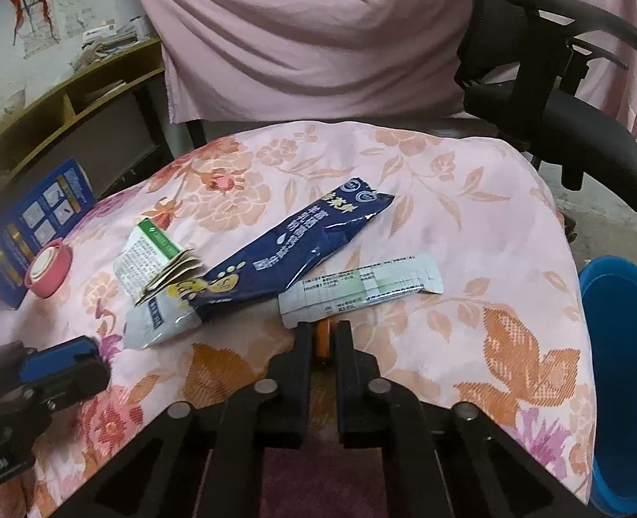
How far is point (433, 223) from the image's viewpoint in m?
0.148

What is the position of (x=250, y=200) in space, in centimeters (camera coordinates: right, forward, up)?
(-4.8, 19.1, 4.1)

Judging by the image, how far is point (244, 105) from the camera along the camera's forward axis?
0.899 m

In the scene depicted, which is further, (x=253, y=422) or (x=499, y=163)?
(x=499, y=163)

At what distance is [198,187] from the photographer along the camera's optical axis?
208 mm

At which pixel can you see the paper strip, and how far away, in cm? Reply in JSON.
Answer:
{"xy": [363, 287], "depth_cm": 12.8}

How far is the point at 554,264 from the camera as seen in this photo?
0.368ft

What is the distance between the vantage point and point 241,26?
2.228ft

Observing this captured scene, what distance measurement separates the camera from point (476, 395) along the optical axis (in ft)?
0.285

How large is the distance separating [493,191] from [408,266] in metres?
0.082

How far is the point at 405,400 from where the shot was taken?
7.2 cm

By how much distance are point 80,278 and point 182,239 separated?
99 mm

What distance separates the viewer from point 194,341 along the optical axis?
0.121 metres

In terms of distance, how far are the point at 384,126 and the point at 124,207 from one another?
899 millimetres

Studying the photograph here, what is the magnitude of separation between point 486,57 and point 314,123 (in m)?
0.504

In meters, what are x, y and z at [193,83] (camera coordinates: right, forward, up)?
(-0.487, 0.856, 0.683)

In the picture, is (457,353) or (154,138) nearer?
(457,353)

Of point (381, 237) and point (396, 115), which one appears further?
point (396, 115)
